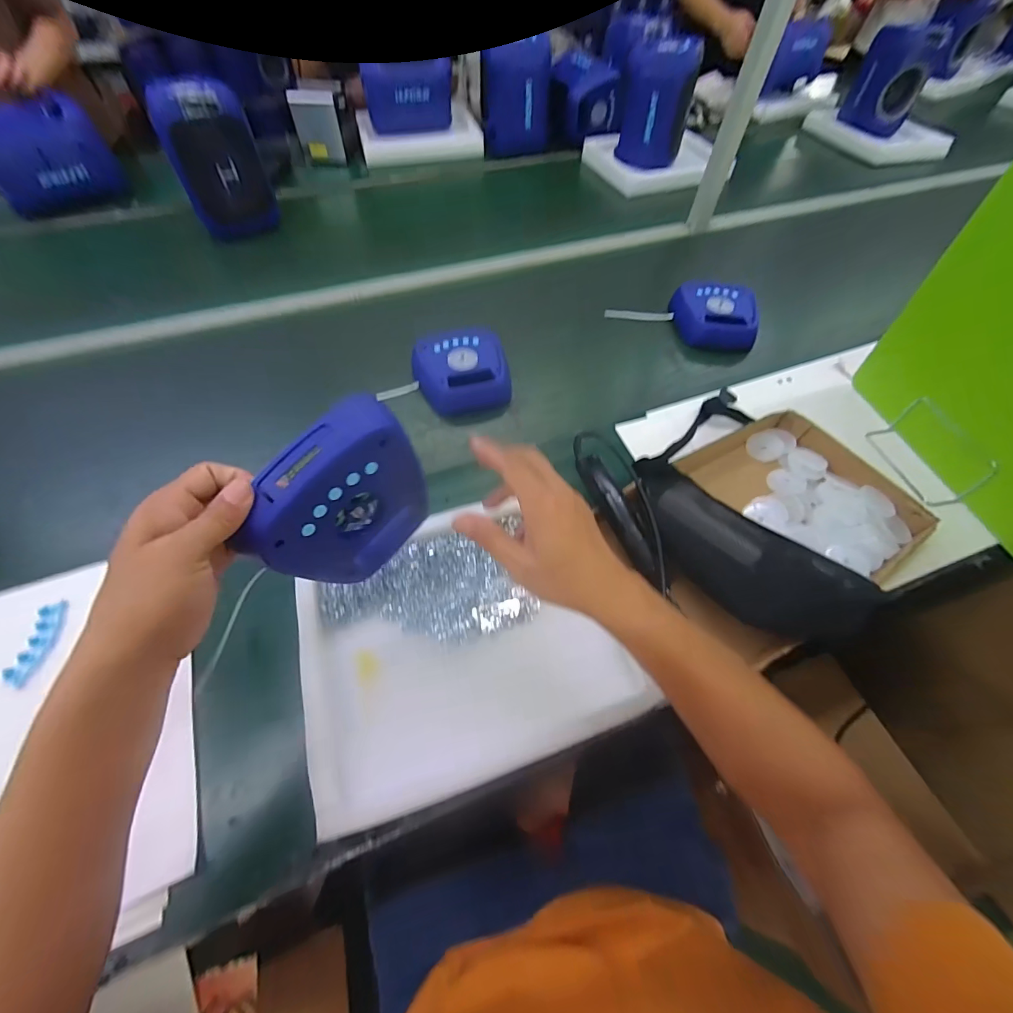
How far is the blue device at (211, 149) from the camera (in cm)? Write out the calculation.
Edges: (179, 76), (251, 238)
True size ≈ 39.7 cm
Apparent size = √((251 − 179)² + (238 − 76)²) = 177 px
Focal length ≈ 440 px
Depth = focal length × true size ÷ apparent size = 440 × 39.7 ÷ 177 = 98.7 cm
